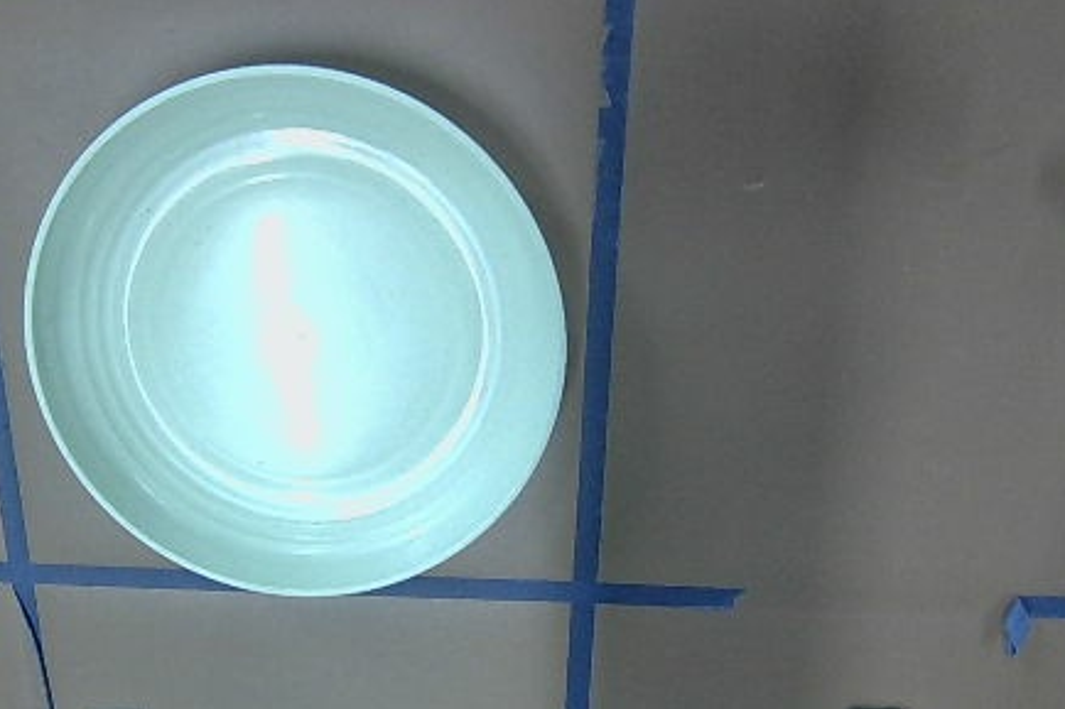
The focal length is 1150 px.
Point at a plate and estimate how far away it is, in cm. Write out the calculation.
Position in the image: (295, 315)
Edges: (28, 331), (563, 331)
Size in pixels = 563 - 28 = 535 px
Physical size ≈ 19.5 cm
Distance from the camera = focal length · physical size / size in pixels = 1150 · 19.5 / 535 = 41.9 cm
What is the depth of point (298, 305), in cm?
42.5
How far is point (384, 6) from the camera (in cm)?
39.0
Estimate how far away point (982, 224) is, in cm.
39.9
